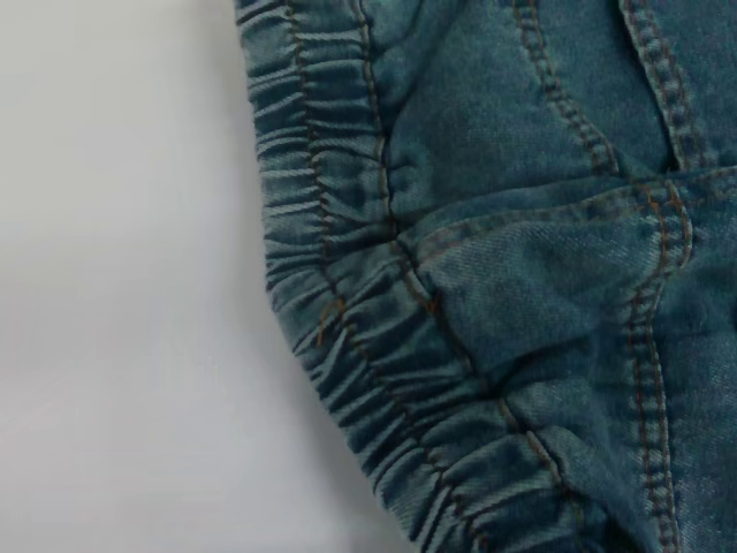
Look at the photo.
Prompt: Can you tell how far point column 251, row 182 is from the camera?
Response: 0.251m

Prompt: Give me the range from the camera to point column 316, row 198.
Response: 0.246m

Prompt: Estimate the distance that separates point column 417, row 108 and point column 251, row 182.
Response: 0.064m

